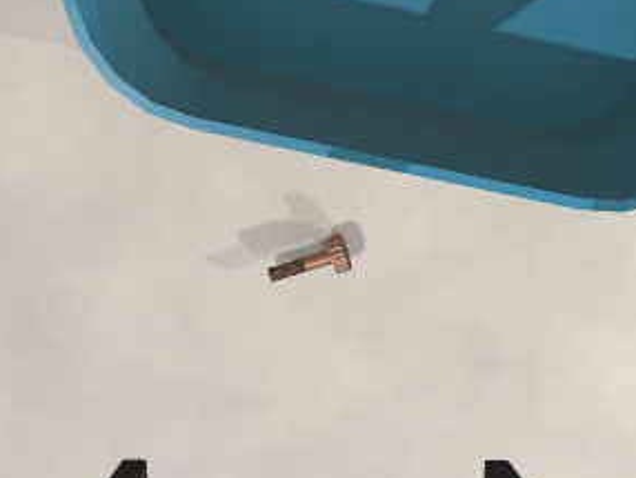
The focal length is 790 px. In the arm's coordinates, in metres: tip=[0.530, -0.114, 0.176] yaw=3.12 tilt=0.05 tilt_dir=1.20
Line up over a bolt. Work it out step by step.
Bolt: at (316, 261)
Where the gripper would land: (321, 207)
Gap right in the picture ~ -0.002 m
Gap up in the picture ~ -0.017 m
Picture right, in the arm's axes = (cos(yaw), sin(yaw)) = (cos(3.12), sin(3.12)) = (-1.000, 0.022)
Picture up, in the arm's axes = (-sin(yaw), cos(yaw)) = (-0.022, -1.000)
Move = gap right * picture right + gap up * picture up = -0.002 * (-1.000, 0.022) + (-0.017) * (-0.022, -1.000) = (0.002, 0.017) m
Goal = tip + move = (0.530, -0.114) + (0.002, 0.017) = (0.532, -0.097) m
Distance to move = sqrt(0.002**2 + 0.017**2) = 0.017 m
Lined up before the move (within 0.02 m)? 0.017 < 0.02, so yes
